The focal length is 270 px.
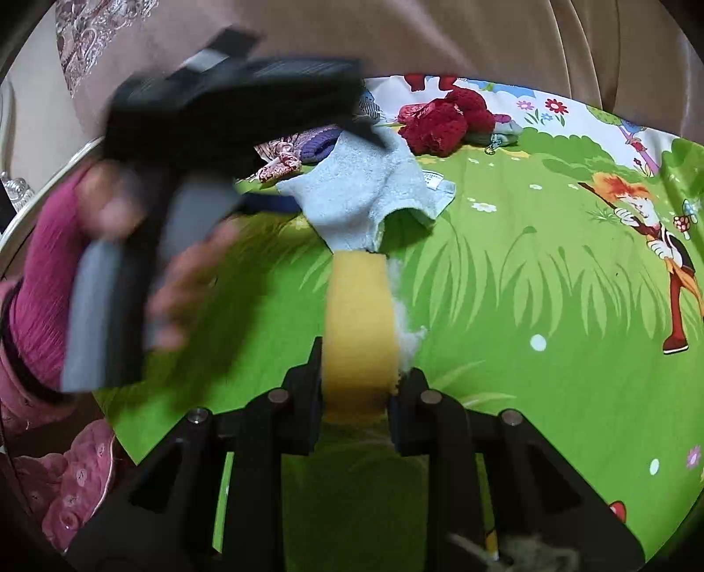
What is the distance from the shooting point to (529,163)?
0.812 ft

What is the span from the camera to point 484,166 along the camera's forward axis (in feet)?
0.822

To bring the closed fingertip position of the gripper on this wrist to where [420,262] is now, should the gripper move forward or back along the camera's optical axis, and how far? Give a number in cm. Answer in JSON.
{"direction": "forward", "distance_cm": 4.5}

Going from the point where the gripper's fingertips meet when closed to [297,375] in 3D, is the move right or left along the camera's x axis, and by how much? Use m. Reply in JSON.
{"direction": "left", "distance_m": 0.022}

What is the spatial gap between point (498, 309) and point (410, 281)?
5.7 centimetres

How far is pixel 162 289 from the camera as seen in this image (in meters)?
0.088

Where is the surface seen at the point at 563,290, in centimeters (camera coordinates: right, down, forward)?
(13.1, 1.0, 13.4)

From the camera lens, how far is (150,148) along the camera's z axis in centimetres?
7.8

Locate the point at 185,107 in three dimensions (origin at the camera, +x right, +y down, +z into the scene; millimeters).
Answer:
(-64, -64, 73)

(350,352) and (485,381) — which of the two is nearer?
(350,352)

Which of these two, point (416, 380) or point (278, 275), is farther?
point (278, 275)

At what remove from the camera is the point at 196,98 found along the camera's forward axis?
7.5 cm

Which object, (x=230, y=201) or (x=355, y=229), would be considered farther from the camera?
(x=355, y=229)

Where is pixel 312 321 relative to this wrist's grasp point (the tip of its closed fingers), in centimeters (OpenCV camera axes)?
(-2.7, -0.9, 3.0)

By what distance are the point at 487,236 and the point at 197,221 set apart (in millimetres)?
181

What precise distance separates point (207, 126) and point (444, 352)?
5.91 inches

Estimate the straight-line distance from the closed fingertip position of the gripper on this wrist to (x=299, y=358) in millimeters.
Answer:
36

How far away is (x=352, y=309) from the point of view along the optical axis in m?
0.094

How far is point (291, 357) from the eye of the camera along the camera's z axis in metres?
0.144

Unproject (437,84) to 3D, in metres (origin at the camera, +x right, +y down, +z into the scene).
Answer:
(0.150, -0.347, 0.387)

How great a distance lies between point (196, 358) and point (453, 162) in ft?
0.993

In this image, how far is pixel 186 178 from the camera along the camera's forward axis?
0.099 metres

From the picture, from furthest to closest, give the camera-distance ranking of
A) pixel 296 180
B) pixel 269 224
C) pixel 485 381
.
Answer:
pixel 296 180
pixel 269 224
pixel 485 381

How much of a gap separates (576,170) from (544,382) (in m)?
0.279

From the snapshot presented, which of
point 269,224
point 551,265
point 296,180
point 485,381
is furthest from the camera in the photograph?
point 296,180

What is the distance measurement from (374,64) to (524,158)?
1.122 feet

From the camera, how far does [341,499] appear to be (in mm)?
89
